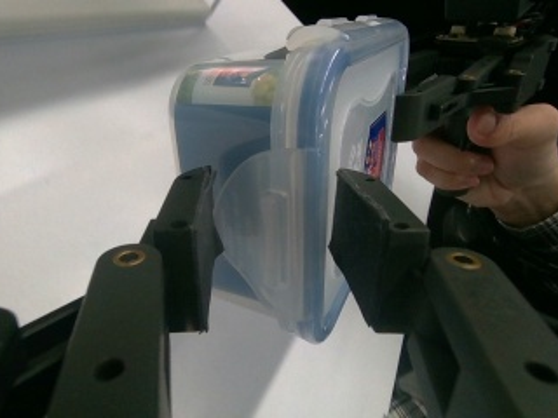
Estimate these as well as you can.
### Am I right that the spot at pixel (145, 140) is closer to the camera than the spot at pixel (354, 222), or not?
Nope

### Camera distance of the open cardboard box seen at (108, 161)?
Not found

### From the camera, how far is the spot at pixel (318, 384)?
Approximately 8.0 in

